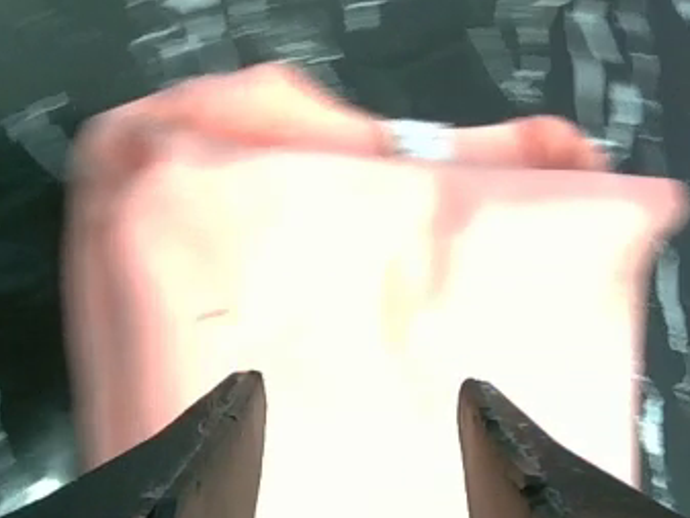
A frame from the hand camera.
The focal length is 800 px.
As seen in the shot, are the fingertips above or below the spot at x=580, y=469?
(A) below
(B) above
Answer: (B) above
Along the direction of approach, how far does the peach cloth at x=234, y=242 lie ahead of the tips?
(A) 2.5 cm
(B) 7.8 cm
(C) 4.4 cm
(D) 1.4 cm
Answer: (B) 7.8 cm
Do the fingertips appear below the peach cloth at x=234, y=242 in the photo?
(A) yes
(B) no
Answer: (A) yes
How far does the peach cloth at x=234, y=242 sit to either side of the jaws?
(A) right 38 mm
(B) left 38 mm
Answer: (B) left 38 mm
